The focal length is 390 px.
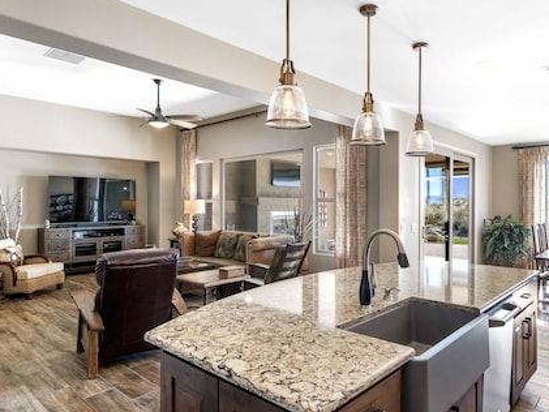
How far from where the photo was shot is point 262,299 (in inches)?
78.6

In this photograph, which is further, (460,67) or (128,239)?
(128,239)

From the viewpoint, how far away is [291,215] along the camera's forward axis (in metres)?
7.00

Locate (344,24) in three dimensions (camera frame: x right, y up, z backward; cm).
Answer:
(54, 134, -298)

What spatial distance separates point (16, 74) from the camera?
5.82 m

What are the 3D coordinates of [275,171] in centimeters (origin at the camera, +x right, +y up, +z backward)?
(5, 62, -740)

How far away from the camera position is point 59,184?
324 inches

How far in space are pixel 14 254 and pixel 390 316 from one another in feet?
20.6

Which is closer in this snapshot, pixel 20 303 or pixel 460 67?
pixel 460 67

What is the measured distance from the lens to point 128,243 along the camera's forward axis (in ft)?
28.4

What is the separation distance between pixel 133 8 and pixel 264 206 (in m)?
4.87

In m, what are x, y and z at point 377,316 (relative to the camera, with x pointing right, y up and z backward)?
(0.49, -0.53, -1.80)

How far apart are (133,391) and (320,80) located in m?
3.35

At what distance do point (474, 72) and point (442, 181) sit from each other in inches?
113

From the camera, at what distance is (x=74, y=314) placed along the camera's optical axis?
519 centimetres

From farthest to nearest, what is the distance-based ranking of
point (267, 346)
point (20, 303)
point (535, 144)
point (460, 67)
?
1. point (535, 144)
2. point (20, 303)
3. point (460, 67)
4. point (267, 346)

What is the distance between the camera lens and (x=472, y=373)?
4.90ft

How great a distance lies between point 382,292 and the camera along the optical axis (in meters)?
2.15

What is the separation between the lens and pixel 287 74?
2094mm

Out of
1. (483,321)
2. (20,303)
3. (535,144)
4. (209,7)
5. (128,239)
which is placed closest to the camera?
(483,321)

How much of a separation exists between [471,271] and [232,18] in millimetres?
2553

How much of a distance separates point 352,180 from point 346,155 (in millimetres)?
373
